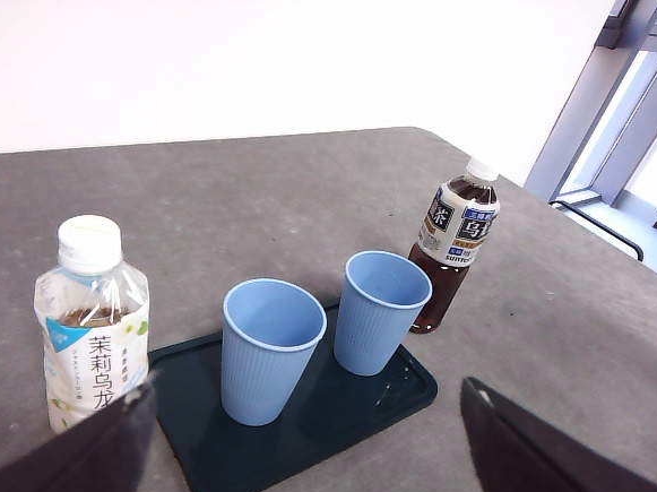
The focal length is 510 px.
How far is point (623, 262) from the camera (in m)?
0.881
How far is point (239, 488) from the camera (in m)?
0.397
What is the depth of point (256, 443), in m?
0.432
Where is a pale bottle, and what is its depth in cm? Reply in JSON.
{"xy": [92, 328], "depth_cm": 26.8}
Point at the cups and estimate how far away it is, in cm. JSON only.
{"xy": [269, 350], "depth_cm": 37.2}
